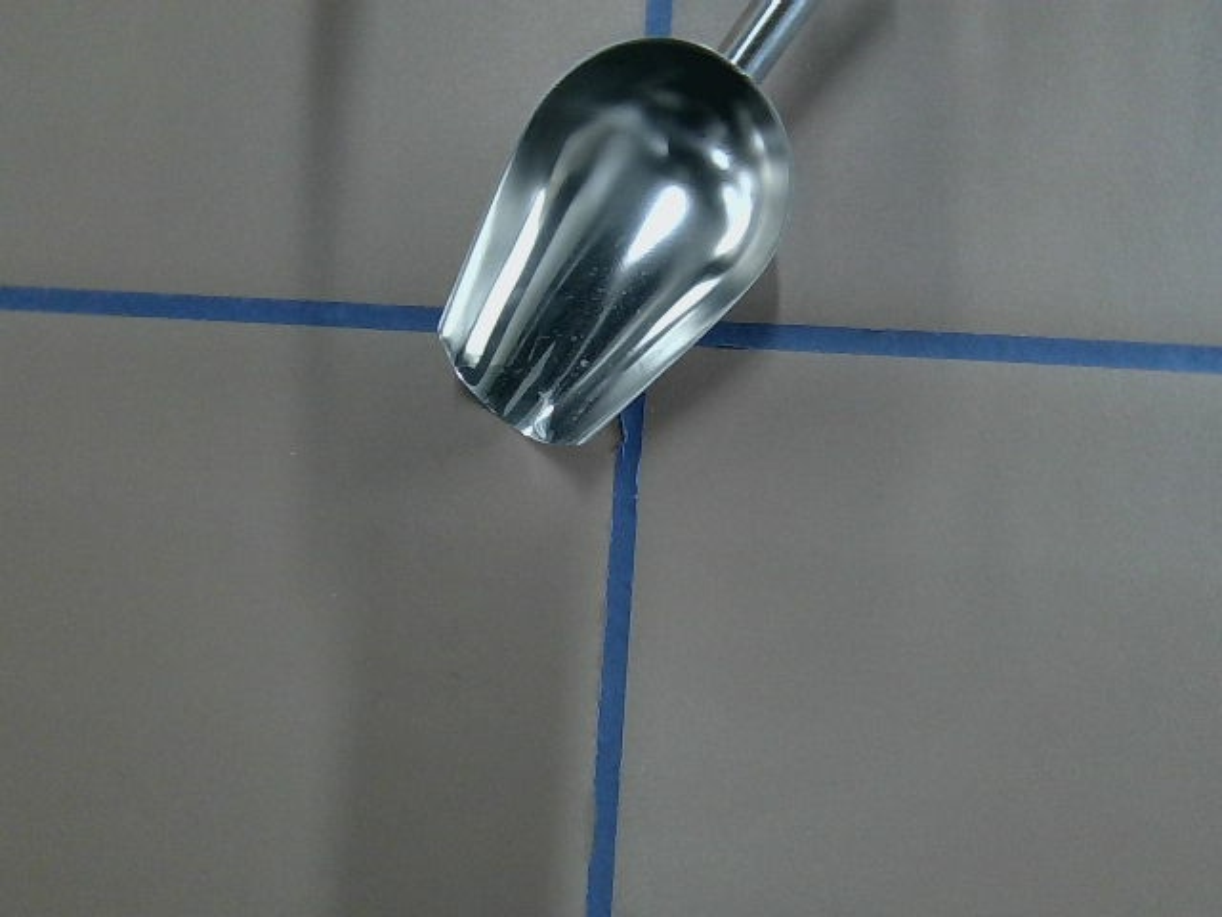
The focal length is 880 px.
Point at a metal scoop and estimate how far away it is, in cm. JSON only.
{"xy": [638, 209], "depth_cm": 31.7}
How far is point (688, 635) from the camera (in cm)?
33.8
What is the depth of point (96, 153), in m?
0.358
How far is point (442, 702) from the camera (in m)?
0.345
